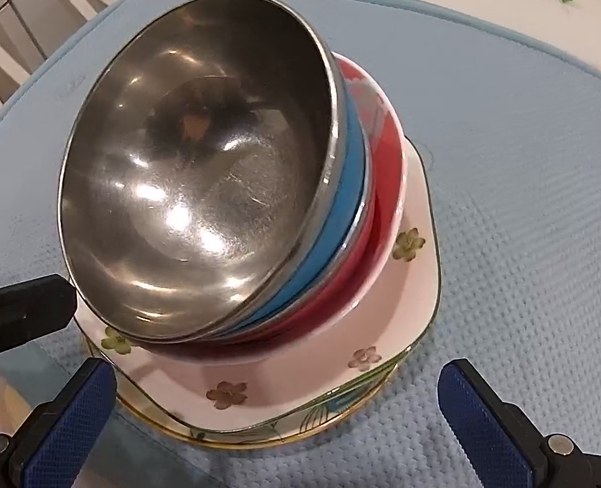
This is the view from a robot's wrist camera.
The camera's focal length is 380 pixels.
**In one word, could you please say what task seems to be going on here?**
Stacking

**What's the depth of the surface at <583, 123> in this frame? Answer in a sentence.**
The photo places the surface at <583, 123> at a depth of 25.8 centimeters.

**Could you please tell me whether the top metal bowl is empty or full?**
The top metal bowl is empty.

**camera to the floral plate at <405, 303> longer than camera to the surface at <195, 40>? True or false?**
true

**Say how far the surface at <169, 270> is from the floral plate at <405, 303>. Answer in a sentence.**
Between the surface at <169, 270> and the floral plate at <405, 303>, the distance is 9.8 centimeters.

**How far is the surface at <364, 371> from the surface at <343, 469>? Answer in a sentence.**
A string stretched from the surface at <364, 371> to the surface at <343, 469> would measure 6.4 centimeters.

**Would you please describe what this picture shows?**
A gripper is positioned over a stack of bowls, with a shiny metal one on top, resting on flower-patterned dishes on a light blue textured surface.

